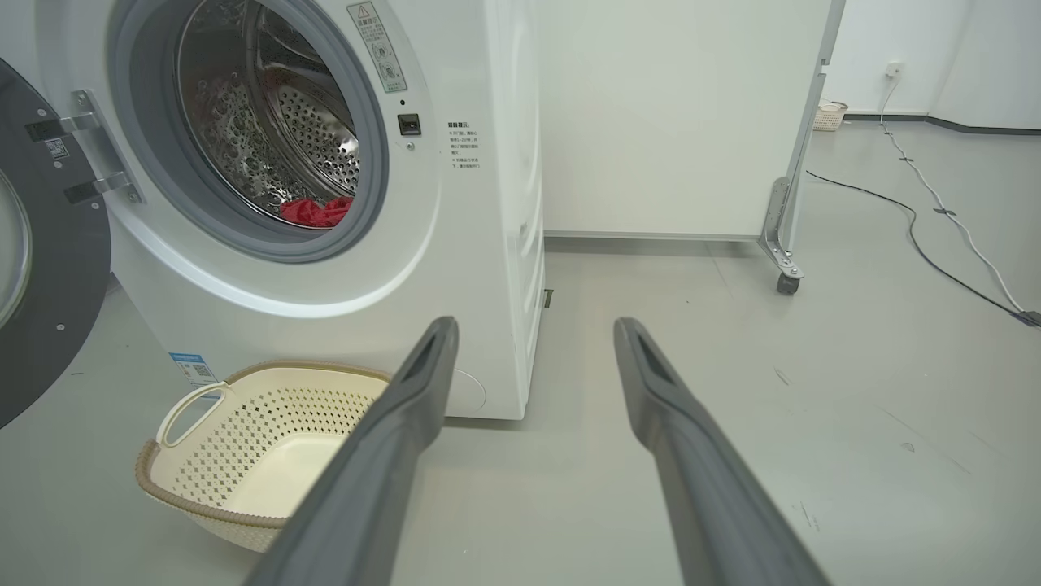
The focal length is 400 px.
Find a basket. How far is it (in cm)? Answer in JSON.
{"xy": [233, 473], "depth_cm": 54.4}
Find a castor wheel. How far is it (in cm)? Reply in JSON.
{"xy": [786, 283], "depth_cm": 87.1}
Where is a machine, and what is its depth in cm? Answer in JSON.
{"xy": [302, 133], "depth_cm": 74.4}
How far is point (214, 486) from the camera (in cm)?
51.5
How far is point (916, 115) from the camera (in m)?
2.38
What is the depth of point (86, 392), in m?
0.74
